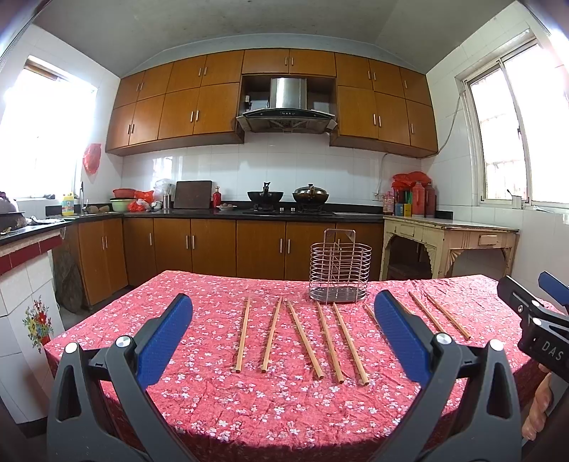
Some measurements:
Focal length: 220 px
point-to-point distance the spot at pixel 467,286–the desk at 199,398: 803 millimetres
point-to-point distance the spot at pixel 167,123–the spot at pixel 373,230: 2121 millimetres
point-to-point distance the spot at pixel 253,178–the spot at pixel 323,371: 2074 millimetres
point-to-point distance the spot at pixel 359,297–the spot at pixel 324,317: 126 millimetres
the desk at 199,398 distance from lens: 191 millimetres
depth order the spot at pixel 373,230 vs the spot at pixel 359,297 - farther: the spot at pixel 373,230
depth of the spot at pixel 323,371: 262 millimetres
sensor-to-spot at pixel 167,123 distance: 1735 millimetres
